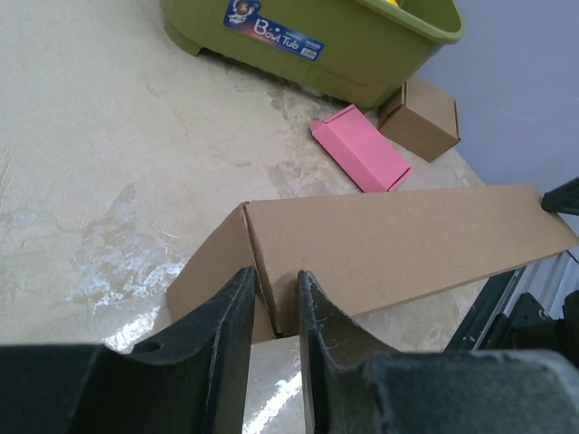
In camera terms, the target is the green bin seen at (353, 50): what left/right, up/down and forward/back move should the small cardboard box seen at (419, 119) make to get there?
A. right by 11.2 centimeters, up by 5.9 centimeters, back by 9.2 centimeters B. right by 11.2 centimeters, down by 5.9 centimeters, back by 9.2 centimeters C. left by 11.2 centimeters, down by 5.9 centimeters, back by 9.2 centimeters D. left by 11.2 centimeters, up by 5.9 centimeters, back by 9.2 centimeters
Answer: D.
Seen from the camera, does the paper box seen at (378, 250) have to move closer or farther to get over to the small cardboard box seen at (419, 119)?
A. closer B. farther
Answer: B.
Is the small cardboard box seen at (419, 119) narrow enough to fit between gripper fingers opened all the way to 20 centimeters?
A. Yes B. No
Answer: A.
